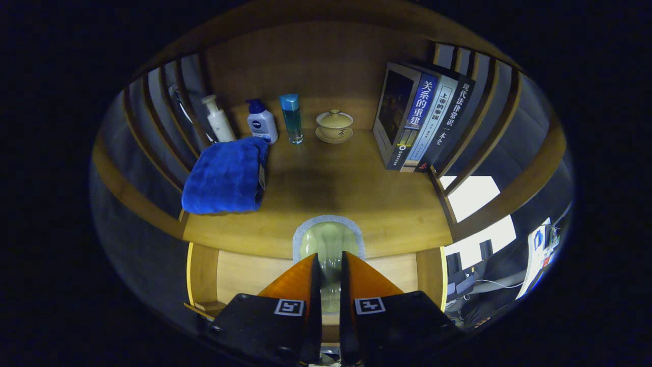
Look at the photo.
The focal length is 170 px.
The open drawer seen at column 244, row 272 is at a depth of 304 millimeters.
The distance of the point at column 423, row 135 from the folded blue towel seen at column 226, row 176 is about 350 millimeters.
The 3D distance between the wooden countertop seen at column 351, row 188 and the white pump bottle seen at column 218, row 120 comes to 342 millimeters.
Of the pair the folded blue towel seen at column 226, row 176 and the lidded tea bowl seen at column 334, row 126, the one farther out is the lidded tea bowl.
